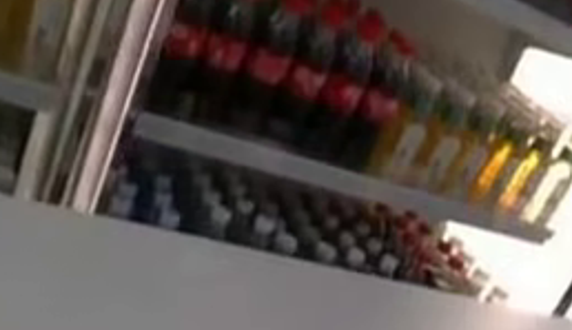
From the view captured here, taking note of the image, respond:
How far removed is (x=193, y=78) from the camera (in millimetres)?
1098

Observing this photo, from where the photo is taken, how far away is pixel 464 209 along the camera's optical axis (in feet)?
4.384

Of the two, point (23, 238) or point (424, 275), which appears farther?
point (424, 275)

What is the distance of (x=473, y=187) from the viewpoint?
136.2 cm

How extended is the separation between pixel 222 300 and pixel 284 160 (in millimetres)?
659

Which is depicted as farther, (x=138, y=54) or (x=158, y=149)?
(x=158, y=149)

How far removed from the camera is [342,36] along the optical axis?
3.841 ft

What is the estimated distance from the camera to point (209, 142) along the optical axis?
110.9cm

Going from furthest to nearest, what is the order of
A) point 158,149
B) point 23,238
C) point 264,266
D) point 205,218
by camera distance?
point 158,149
point 205,218
point 264,266
point 23,238

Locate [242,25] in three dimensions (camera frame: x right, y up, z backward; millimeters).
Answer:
(-65, 201, -1087)

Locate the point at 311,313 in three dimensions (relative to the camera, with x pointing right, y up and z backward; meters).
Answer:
(0.019, -0.113, -0.549)

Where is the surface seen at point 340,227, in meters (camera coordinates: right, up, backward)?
(0.104, -0.123, -1.430)

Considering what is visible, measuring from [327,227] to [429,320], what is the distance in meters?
0.756

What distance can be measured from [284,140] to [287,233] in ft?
0.753

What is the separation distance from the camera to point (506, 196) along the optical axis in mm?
1391

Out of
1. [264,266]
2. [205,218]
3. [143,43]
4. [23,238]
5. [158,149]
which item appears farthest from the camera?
[158,149]

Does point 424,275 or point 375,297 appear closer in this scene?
point 375,297

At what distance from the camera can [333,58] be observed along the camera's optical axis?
3.825ft

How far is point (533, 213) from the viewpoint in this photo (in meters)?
1.438

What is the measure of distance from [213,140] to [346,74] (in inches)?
9.44

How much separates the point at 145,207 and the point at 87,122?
0.279 m

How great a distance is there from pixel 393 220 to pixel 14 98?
2.645 feet

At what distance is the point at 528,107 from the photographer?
1424 mm
